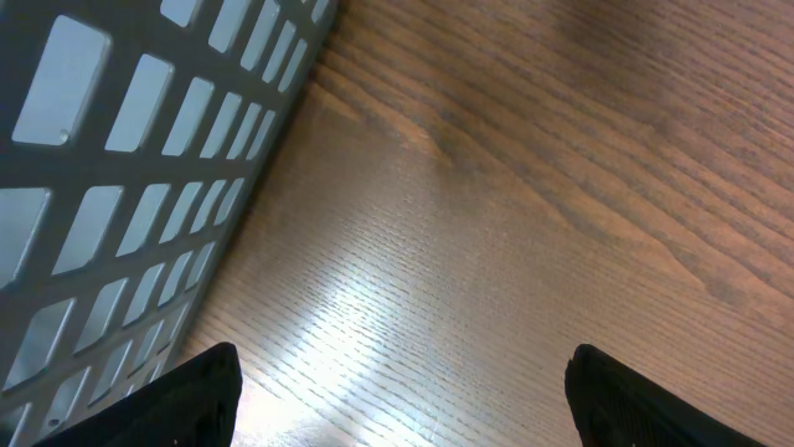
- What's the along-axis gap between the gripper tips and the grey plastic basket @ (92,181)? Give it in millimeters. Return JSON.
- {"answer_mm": 23}
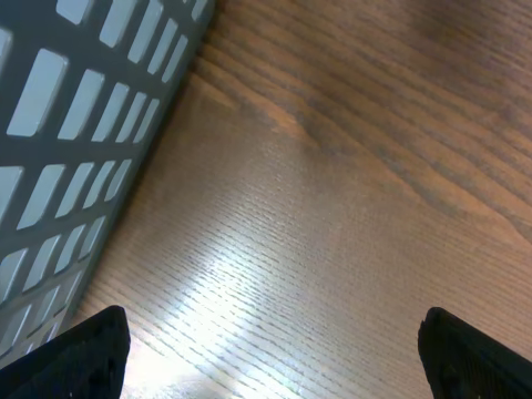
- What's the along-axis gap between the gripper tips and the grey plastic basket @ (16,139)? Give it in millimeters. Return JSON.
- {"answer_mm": 27}
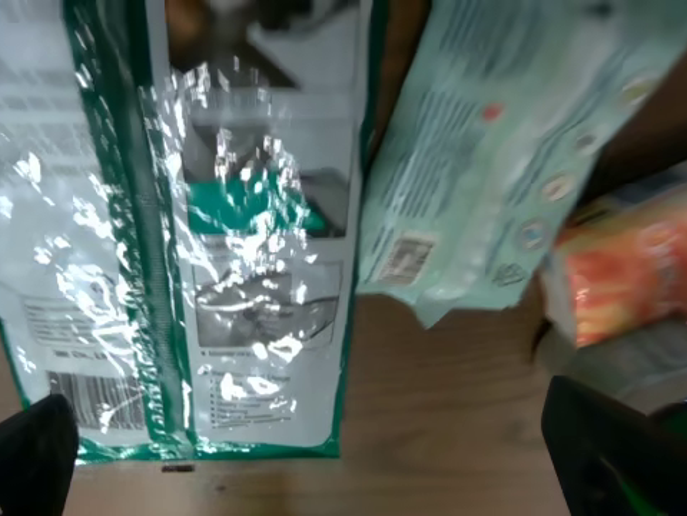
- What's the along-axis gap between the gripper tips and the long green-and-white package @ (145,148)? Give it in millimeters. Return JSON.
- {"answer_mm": 61}
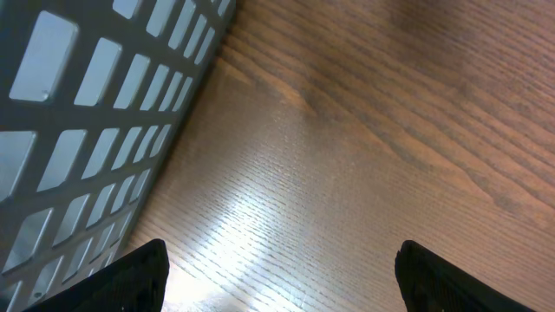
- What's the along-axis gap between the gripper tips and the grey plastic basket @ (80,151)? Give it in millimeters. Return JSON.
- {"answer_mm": 33}
